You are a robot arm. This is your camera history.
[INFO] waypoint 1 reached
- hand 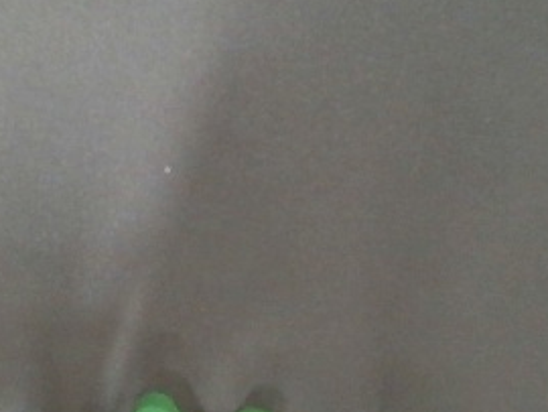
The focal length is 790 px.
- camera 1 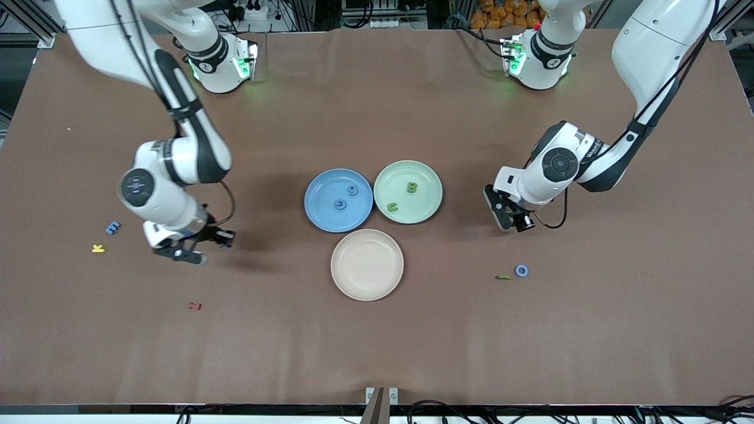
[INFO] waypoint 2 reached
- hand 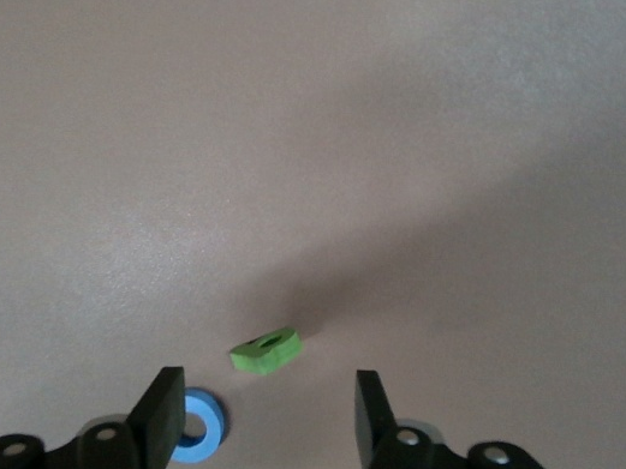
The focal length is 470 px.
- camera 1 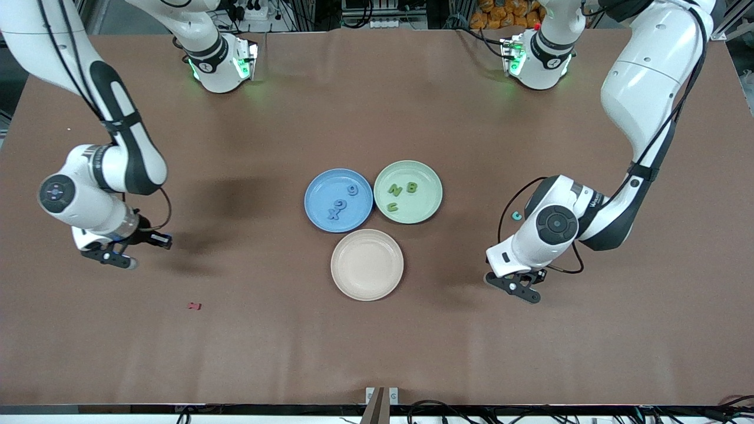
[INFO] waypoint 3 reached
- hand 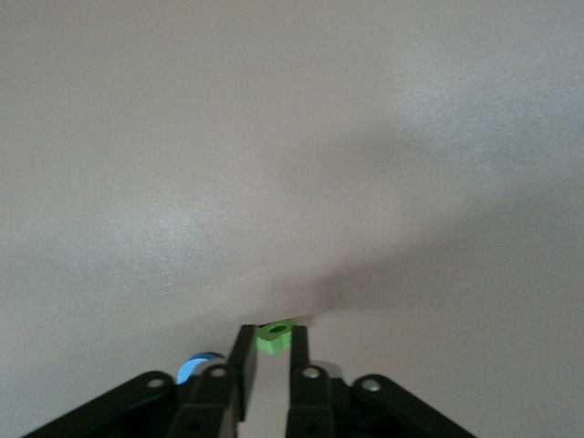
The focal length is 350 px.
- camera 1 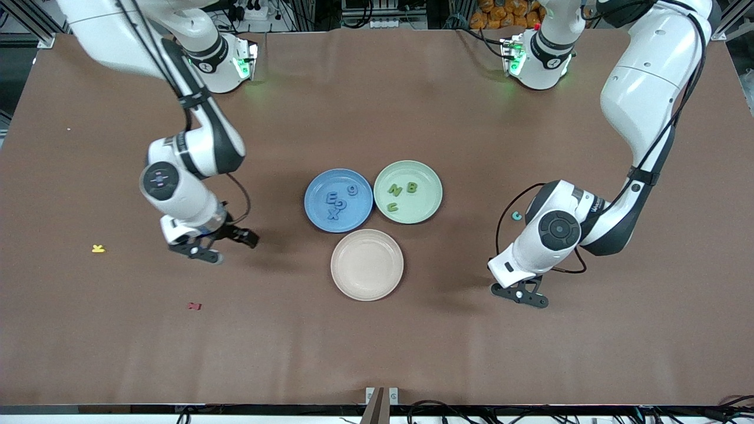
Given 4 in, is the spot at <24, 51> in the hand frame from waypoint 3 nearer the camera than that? No
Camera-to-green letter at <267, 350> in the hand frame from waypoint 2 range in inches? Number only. 7.5
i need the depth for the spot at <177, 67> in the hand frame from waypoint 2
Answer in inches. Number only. 7.8
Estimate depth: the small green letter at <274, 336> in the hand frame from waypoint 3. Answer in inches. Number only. 7.7
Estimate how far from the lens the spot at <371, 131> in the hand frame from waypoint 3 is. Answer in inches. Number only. 8.0
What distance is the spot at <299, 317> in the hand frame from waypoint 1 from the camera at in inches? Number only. 6.3
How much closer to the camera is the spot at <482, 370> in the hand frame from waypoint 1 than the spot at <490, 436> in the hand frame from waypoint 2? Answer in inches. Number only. 1.9
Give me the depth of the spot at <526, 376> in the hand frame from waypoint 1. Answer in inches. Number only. 6.5
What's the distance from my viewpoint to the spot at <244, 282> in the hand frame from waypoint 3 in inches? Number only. 8.5
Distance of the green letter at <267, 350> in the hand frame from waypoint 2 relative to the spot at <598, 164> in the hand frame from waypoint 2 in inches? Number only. 6.2
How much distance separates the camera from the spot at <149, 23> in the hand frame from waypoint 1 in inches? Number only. 5.9
